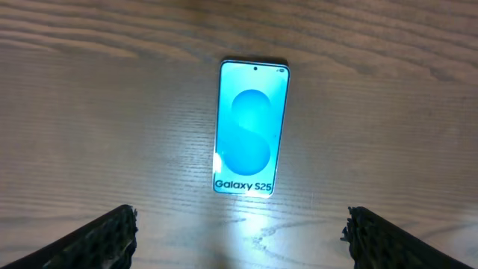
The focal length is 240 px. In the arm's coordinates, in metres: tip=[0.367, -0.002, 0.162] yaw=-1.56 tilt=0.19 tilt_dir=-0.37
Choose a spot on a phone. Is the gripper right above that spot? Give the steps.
Phone: pixel (252, 79)
Going straight down, the gripper lands at: (229, 124)
Error right in the image ≈ 0.023 m
Error up in the image ≈ 0.046 m
Image right, in the arm's axes = (cos(yaw), sin(yaw)) = (cos(-1.56), sin(-1.56)) = (0.011, -1.000)
Image up, in the arm's axes = (-sin(yaw), cos(yaw)) = (1.000, 0.011)
Move = error right × image right + error up × image up = 0.023 × (0.011, -1.000) + 0.046 × (1.000, 0.011) = (0.046, -0.022) m
Target = tip + move = (0.367, -0.002) + (0.046, -0.022) = (0.413, -0.024) m
Distance to move = √(0.046² + (-0.022)²) = 0.051 m
Lined up (within 0.02 m)? 0.051 ≥ 0.02, so no
